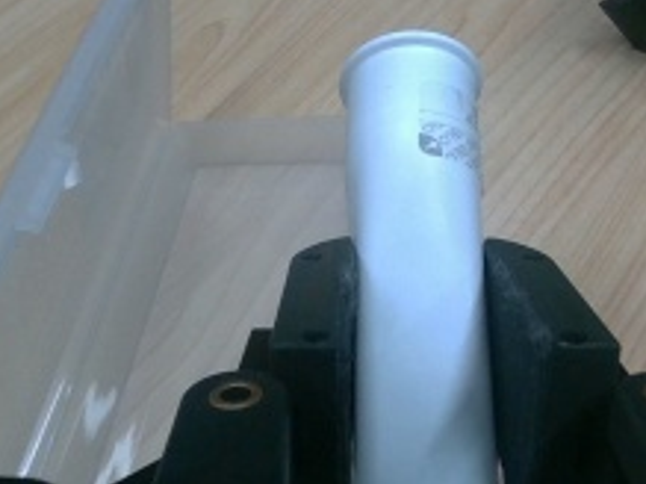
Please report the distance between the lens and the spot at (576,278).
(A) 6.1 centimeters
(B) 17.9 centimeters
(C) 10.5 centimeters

B

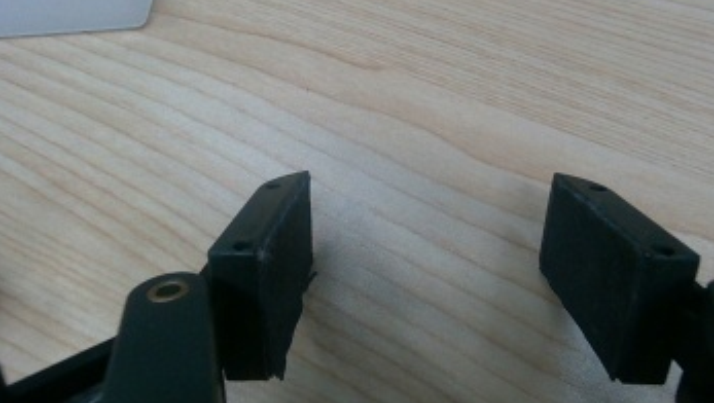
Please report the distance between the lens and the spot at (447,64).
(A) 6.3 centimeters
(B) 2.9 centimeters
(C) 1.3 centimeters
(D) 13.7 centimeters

D

